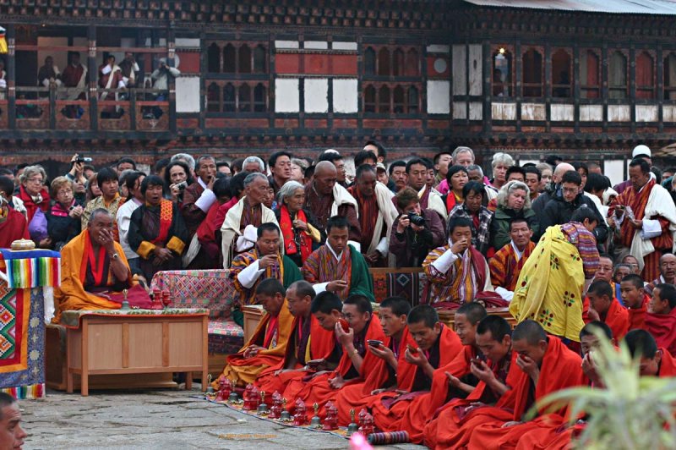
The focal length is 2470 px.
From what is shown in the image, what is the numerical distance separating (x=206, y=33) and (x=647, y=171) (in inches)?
825

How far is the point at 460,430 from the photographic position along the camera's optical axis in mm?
13422

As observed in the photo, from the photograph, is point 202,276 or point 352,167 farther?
point 352,167

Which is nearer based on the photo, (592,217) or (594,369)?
(594,369)

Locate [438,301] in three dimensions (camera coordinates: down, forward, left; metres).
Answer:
(0.58, 18.70, -0.76)

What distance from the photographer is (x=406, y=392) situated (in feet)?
50.0

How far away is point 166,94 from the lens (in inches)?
1689

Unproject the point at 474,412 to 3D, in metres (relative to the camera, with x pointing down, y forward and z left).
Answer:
(1.03, 13.62, -0.75)

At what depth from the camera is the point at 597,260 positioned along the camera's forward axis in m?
17.1

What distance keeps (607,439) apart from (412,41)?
4414 cm

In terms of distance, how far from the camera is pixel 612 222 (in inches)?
931

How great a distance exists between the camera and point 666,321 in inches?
674

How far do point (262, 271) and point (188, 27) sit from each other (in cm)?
2433

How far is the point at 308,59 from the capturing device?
46.0m

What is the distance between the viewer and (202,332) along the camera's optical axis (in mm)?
19344

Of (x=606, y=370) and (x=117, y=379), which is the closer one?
(x=606, y=370)

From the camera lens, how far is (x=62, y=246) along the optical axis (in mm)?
20906

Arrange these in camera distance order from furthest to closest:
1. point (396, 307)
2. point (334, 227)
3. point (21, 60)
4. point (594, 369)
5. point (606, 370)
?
point (21, 60) → point (334, 227) → point (396, 307) → point (594, 369) → point (606, 370)

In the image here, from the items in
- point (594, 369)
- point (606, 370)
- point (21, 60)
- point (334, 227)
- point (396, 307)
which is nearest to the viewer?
point (606, 370)

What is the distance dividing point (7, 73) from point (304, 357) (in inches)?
947

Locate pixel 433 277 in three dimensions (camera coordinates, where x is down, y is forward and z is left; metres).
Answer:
(0.39, 18.61, -0.72)

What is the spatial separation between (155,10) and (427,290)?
78.1ft

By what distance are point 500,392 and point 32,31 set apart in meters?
30.0
